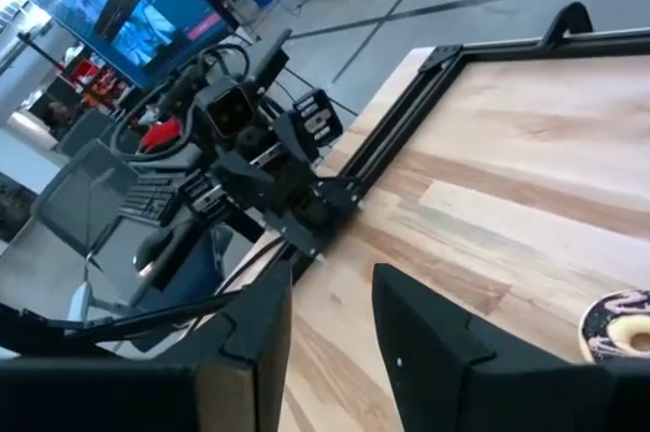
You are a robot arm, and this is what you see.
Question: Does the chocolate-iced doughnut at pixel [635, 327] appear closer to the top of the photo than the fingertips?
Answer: no

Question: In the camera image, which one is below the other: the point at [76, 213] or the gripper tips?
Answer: the gripper tips

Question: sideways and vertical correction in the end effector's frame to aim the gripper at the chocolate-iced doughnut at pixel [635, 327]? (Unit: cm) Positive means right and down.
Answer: (+24.9, +13.6)

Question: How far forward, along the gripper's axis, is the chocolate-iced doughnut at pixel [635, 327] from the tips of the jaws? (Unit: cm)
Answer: 16.1

